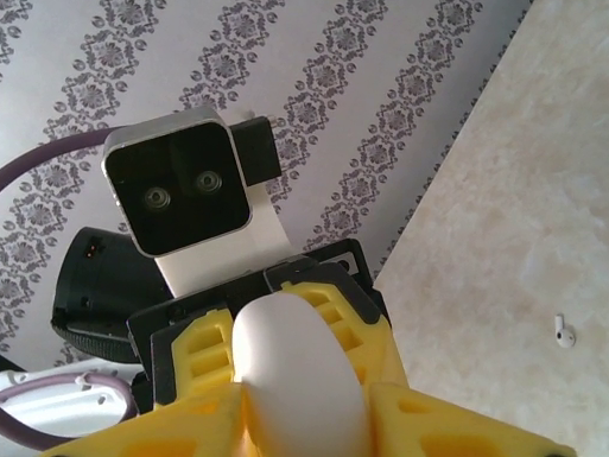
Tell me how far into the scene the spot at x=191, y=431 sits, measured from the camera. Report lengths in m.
around 0.071m
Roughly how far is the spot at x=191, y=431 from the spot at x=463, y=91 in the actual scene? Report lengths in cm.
around 77.2cm
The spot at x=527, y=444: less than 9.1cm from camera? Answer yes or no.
yes
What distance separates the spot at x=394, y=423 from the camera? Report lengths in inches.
around 2.9in
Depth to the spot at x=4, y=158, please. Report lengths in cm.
around 60.8cm
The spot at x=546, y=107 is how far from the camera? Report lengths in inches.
around 21.6in
